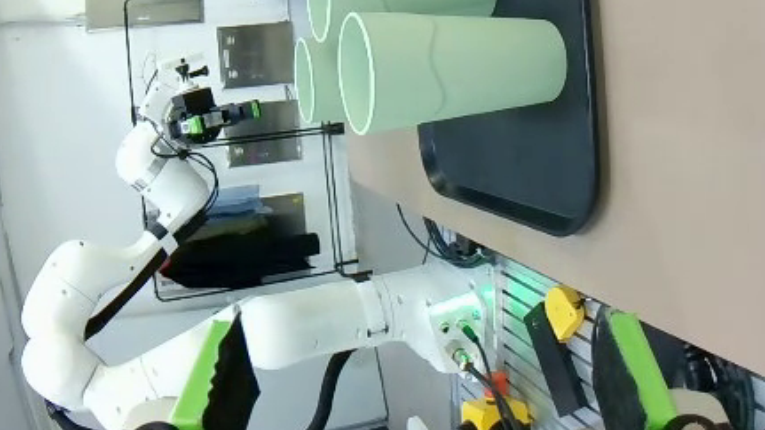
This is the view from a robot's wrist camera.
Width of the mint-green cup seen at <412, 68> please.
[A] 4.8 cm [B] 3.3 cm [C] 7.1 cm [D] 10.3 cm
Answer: C
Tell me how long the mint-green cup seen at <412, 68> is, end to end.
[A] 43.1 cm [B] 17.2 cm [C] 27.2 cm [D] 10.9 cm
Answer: B
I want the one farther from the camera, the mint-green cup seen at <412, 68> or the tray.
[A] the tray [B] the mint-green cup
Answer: A
